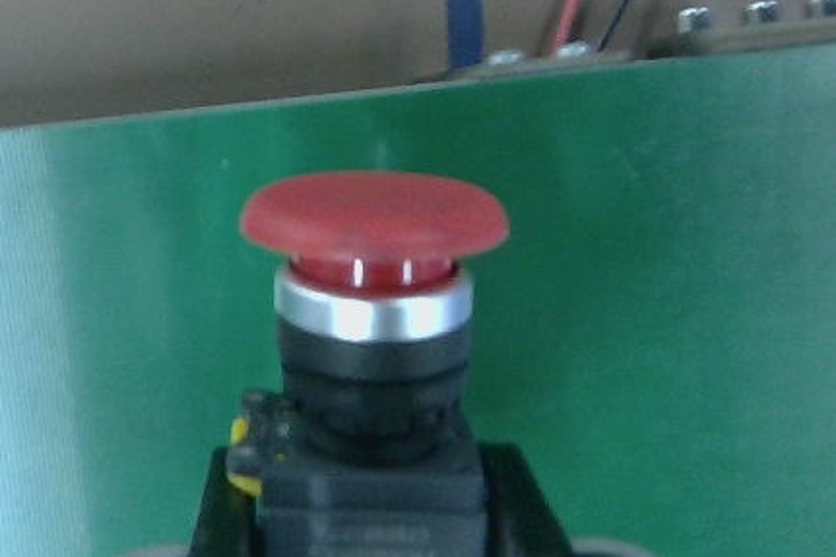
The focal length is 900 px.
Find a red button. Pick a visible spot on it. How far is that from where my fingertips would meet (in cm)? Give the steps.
Where the fingertips would meet: at (365, 506), depth: about 16.0 cm
Red button: at (355, 231), depth: about 13.3 cm
Forward = object depth - fingertip depth = 13.3 - 16.0 = -2.7 cm
Right of the fingertips: about -0.3 cm
Down from the fingertips: about -5.1 cm
Straight-line distance = sqrt(forward^2 + right^2 + down^2) = sqrt((-2.7)^2 + (-0.3)^2 + (-5.1)^2) = 5.8 cm
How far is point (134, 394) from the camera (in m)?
0.192
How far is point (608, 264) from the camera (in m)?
0.190
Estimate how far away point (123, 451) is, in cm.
19.3
